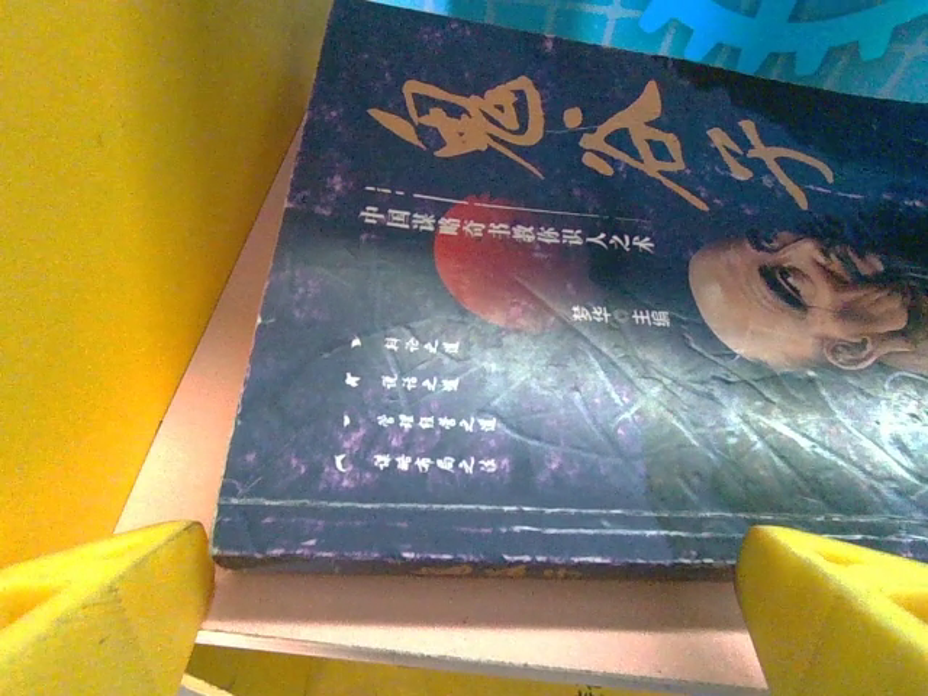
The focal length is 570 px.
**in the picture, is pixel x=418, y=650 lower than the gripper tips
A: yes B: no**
A

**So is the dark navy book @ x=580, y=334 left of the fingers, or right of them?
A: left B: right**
B

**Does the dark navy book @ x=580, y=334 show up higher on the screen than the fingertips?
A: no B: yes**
B

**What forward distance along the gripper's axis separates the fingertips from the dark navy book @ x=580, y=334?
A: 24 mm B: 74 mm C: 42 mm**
C

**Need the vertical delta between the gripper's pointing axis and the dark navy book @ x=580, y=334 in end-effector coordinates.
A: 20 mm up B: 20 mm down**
A

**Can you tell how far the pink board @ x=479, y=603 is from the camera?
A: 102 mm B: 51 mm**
A

